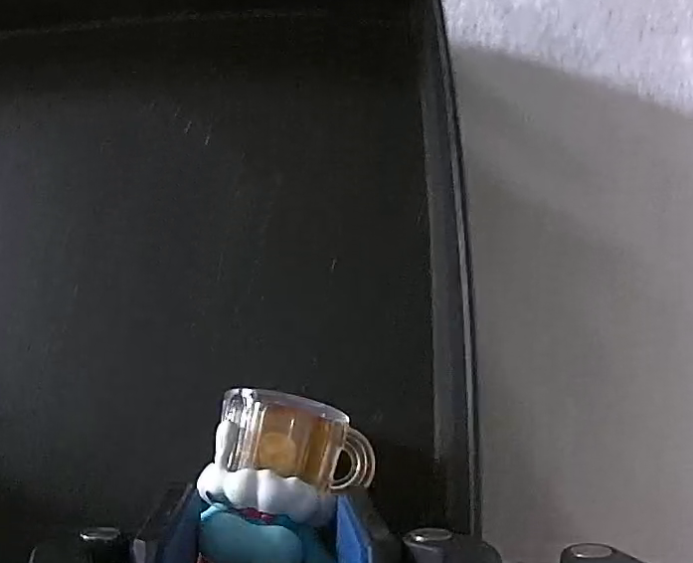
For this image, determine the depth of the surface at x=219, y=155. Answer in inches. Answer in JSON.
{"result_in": 8.2}

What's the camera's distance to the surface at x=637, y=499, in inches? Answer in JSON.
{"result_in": 6.6}

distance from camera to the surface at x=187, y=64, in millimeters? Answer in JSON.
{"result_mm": 220}

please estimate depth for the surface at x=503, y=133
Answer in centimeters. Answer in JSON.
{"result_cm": 21.6}

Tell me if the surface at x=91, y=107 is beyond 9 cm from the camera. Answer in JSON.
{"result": true}

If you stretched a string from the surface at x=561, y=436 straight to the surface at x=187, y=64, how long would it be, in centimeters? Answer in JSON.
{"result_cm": 15.4}

